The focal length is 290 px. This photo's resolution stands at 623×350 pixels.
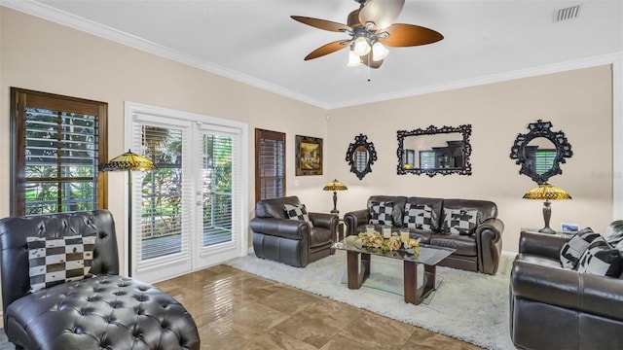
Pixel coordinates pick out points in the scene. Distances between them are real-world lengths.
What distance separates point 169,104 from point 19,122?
1454 millimetres

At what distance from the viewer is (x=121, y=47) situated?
10.8ft

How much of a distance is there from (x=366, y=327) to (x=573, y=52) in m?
4.28

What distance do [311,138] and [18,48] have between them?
437cm

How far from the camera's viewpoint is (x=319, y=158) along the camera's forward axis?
6.36 meters

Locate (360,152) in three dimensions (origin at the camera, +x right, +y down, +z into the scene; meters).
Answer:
(1.02, -0.48, 6.10)

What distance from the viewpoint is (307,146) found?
5.99 meters

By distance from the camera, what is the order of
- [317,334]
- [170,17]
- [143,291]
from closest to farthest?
1. [143,291]
2. [317,334]
3. [170,17]

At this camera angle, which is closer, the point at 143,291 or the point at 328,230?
the point at 143,291

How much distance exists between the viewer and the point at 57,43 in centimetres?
286

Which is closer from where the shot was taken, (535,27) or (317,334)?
(317,334)

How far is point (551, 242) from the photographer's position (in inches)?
118

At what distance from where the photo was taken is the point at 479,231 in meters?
3.82

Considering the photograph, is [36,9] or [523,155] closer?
[36,9]

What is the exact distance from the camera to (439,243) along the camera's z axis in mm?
4062

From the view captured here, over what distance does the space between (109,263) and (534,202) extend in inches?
212

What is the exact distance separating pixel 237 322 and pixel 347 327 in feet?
3.26

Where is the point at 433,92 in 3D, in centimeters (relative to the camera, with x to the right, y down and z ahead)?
(217, -146, 520)

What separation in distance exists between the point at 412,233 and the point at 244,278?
2.48 metres

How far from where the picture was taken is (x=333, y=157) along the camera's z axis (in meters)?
6.50

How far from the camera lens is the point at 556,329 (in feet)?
6.64

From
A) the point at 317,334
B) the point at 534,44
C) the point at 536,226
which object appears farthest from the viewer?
the point at 536,226

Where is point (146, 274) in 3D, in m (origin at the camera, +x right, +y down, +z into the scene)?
(-2.00, 1.21, 3.54)
